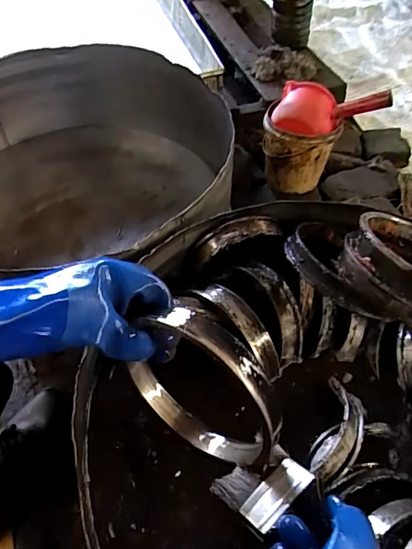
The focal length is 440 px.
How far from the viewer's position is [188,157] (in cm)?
97.4

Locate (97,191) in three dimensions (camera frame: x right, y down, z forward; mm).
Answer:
(-245, -185, 976)

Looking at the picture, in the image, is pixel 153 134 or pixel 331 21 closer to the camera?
pixel 153 134

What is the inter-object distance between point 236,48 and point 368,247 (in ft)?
3.719

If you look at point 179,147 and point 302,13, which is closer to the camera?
point 179,147

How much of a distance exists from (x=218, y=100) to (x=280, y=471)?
24.58 inches

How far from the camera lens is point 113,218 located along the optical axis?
92.2 cm

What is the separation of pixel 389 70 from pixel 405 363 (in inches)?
50.35

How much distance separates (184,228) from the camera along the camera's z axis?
1.952 feet

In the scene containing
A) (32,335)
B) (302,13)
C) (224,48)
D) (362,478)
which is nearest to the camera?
(32,335)

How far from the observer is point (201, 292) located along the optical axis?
553 mm

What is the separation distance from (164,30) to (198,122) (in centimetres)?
82.6

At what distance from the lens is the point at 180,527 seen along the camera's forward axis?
0.440m

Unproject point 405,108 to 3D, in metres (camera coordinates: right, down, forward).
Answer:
(0.597, -0.497, 1.346)

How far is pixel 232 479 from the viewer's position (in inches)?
15.81

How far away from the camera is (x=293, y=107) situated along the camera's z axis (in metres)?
0.979

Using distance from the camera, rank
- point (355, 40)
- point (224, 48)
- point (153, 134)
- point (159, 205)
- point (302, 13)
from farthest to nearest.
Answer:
point (355, 40), point (224, 48), point (302, 13), point (153, 134), point (159, 205)

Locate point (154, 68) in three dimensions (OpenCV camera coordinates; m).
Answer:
(-0.107, -0.425, 0.910)

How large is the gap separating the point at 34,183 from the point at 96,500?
765 mm

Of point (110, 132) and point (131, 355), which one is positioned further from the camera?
point (110, 132)

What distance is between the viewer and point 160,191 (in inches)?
36.53

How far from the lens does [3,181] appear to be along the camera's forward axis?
1002 millimetres

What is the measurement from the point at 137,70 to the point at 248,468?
836 mm
